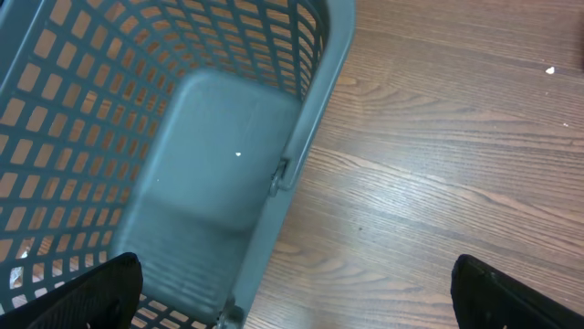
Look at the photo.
pixel (149, 231) camera range = 47 cm
pixel (550, 86) observed depth = 44 cm
est. distance pixel (537, 52) to pixel (148, 54) = 57 cm
distant one of pixel (428, 75), pixel (92, 188) = Pixel (428, 75)
pixel (149, 231)–pixel (523, 290) distance = 50 cm
